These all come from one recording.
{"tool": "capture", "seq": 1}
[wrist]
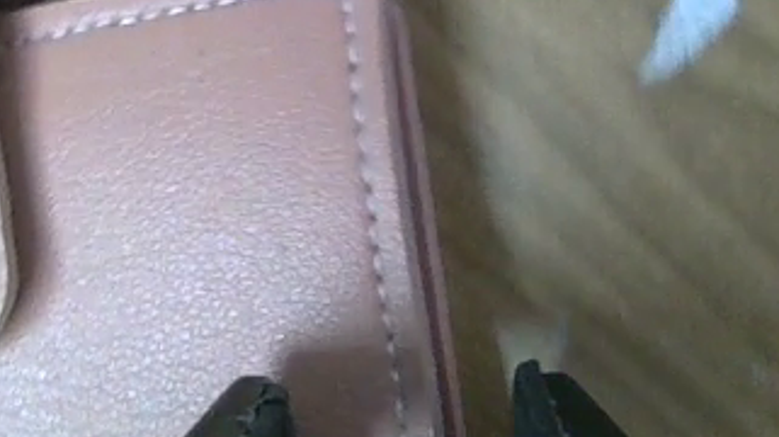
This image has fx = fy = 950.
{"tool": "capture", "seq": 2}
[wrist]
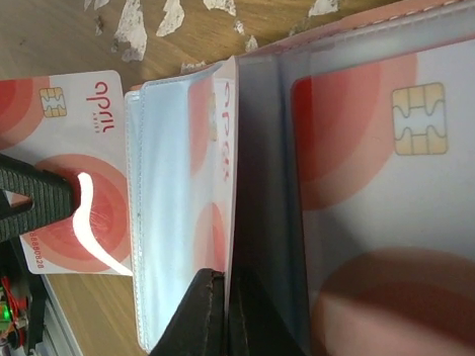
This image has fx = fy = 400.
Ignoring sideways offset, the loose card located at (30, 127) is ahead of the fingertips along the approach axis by 7 centimeters.
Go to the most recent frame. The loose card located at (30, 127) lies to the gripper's left.
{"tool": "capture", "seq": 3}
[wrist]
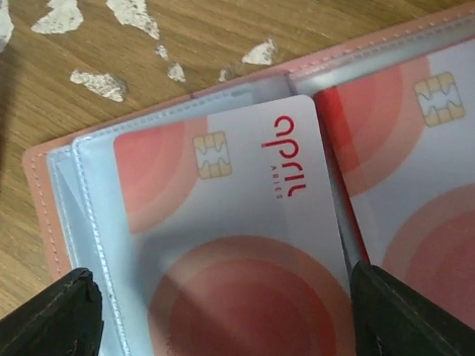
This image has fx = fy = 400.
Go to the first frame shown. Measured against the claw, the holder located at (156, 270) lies left.
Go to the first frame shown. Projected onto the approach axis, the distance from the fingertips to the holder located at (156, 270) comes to 1 centimeter.
